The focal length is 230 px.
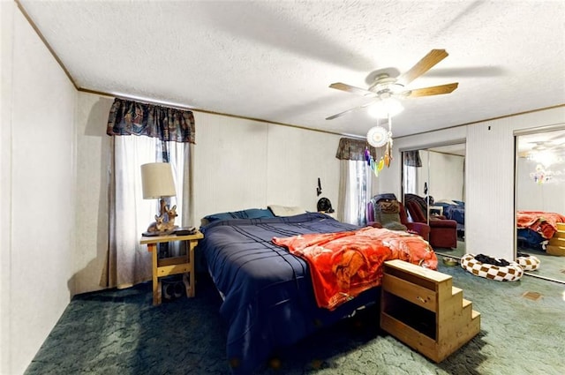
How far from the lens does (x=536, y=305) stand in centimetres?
232

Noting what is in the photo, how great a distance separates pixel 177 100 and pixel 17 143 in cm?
175

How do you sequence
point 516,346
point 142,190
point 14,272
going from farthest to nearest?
1. point 142,190
2. point 516,346
3. point 14,272

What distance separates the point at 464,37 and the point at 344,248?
5.80 feet

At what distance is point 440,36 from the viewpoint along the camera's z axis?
160cm

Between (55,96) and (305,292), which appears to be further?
(55,96)

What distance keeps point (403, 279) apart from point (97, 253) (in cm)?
325

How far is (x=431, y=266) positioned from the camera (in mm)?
2115

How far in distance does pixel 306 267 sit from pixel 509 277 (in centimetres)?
304

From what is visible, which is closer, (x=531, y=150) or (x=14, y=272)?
(x=14, y=272)

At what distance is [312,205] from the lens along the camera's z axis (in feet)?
14.2

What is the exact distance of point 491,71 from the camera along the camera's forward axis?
2.10 m

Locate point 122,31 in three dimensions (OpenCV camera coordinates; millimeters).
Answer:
(-1134, -1106, 1594)

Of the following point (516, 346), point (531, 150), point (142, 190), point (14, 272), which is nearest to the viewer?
point (14, 272)

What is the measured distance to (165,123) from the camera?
290 centimetres

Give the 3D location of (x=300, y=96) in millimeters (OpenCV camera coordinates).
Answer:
(222, -1116, 2764)

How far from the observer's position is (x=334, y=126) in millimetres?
4172

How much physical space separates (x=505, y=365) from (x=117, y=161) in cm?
397

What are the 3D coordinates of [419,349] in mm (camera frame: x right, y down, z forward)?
(1000, 1183, 1641)

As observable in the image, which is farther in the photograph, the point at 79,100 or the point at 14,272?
the point at 79,100

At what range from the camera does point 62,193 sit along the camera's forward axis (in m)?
2.10

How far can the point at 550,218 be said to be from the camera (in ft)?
11.1

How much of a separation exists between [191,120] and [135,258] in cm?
190
